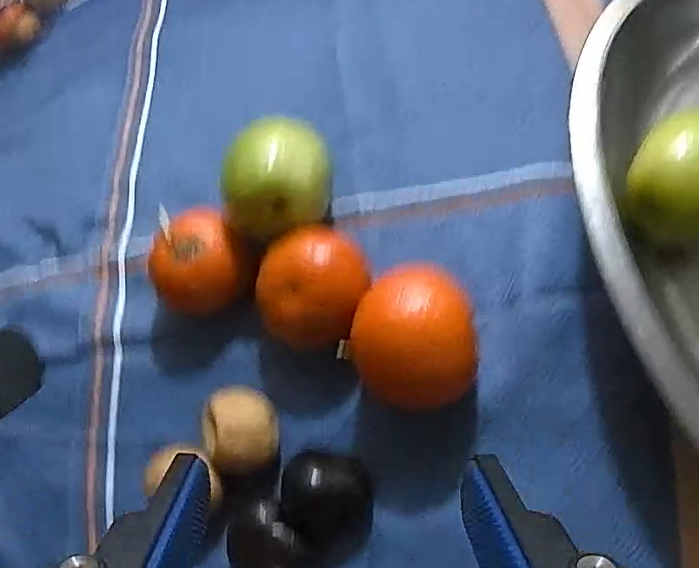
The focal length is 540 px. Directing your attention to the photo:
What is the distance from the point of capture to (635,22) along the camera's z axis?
0.510 feet

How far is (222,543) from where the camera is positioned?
154mm

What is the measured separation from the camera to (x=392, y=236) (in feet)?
0.584

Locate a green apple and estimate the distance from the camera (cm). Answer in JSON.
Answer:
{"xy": [277, 175], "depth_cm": 15.7}

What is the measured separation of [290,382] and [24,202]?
0.592ft

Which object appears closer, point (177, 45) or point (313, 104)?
point (313, 104)

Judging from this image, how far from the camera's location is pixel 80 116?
0.251 m

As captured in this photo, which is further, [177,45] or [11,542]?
[177,45]

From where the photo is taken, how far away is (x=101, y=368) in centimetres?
19.0

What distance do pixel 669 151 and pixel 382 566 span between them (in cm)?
14.6

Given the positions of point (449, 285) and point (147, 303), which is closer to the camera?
point (449, 285)

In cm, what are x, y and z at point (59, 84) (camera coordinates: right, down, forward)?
(-16.9, -12.2, 27.0)

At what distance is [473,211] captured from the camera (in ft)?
0.570

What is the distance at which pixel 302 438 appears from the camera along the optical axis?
162 mm

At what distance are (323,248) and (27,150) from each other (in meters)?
0.210

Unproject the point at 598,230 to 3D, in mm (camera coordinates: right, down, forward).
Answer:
(65, -15, 130)

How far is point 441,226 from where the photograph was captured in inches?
6.88

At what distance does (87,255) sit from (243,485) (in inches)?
4.82
